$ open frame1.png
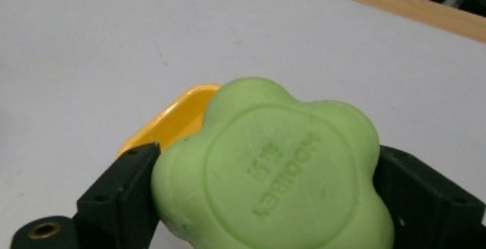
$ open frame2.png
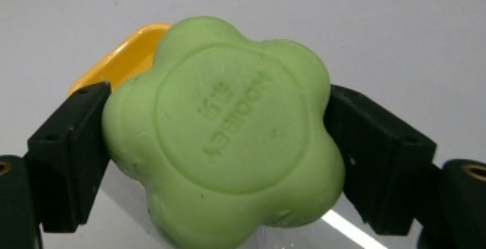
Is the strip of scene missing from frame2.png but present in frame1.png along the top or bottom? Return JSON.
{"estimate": "top"}
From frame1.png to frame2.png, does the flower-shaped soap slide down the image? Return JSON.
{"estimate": "no"}
